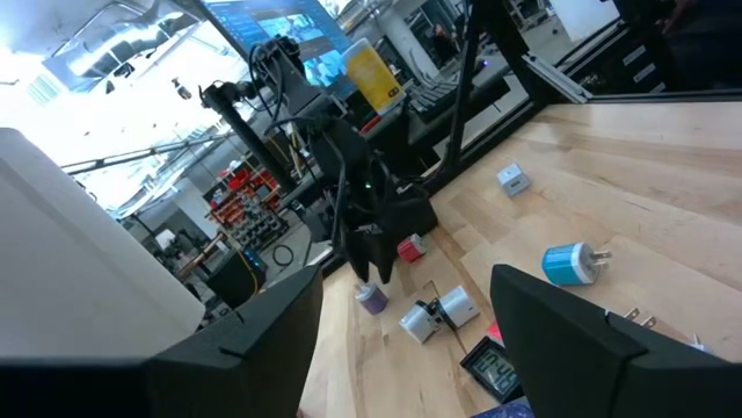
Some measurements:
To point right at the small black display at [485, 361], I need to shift 8.0 cm right and 16.4 cm down.
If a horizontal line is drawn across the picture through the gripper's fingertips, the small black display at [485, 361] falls below it.
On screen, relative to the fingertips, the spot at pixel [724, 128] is higher.
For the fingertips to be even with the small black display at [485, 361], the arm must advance 15.0 cm.
